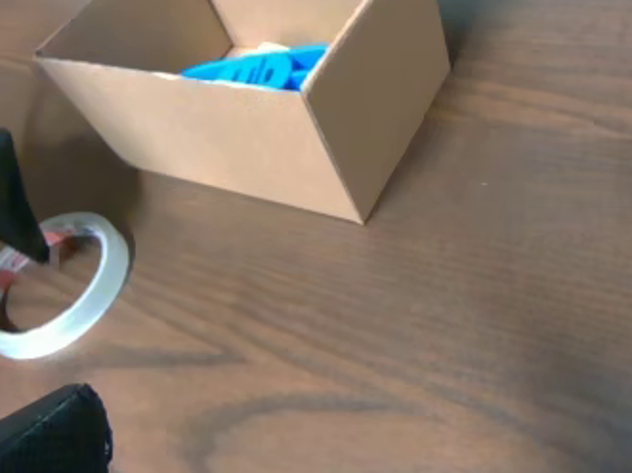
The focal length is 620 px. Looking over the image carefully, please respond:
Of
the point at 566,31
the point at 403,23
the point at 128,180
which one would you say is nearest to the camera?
the point at 403,23

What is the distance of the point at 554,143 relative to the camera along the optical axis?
0.336 meters

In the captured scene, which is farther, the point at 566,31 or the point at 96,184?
the point at 96,184

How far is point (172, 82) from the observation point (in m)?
0.318

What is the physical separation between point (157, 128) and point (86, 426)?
29.4 centimetres

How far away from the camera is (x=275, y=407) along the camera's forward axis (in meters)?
0.302

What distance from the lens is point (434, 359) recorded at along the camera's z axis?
0.944 ft

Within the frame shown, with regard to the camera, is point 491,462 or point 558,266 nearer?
point 491,462

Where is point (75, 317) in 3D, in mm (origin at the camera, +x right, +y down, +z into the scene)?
(-133, 45, 371)

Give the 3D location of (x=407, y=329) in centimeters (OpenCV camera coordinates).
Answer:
(4.5, 4.5, 30.1)

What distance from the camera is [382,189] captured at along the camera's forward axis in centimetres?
35.9

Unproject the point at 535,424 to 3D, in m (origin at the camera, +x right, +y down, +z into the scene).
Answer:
(0.093, 0.079, 0.254)

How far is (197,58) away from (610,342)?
1.149ft

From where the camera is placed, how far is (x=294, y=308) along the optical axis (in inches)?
13.06

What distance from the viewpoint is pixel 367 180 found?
342mm

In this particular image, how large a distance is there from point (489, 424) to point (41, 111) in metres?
0.438

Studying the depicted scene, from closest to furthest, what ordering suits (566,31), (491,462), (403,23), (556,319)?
(491,462)
(556,319)
(403,23)
(566,31)

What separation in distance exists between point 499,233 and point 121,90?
21.8 centimetres

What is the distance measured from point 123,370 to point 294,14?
0.257 meters

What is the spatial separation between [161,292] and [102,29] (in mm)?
171

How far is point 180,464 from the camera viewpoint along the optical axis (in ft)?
0.993

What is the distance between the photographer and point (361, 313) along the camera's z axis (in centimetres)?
31.5
